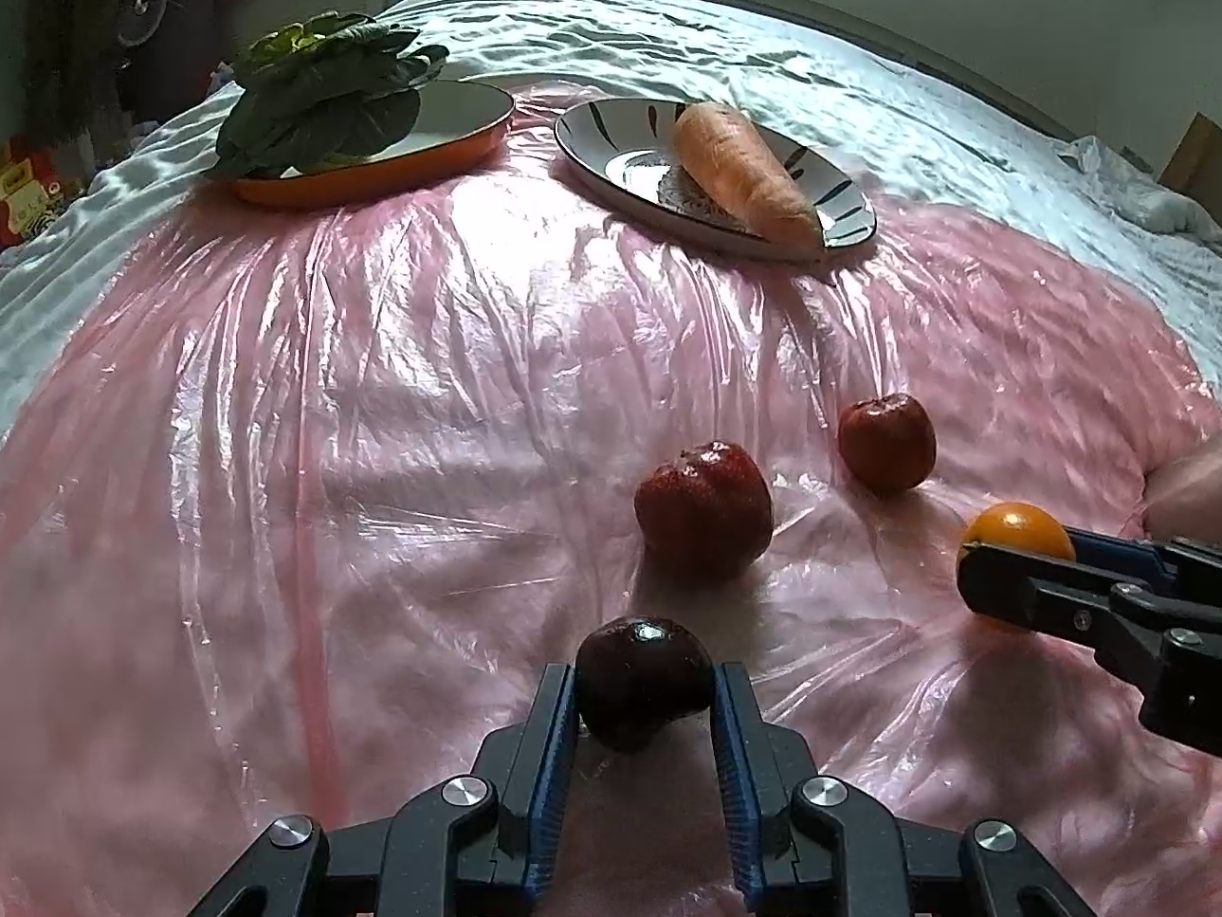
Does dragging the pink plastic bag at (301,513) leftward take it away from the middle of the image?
yes
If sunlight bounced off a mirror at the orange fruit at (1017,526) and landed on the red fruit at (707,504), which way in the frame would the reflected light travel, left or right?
left
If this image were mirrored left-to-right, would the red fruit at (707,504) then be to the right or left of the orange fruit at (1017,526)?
right
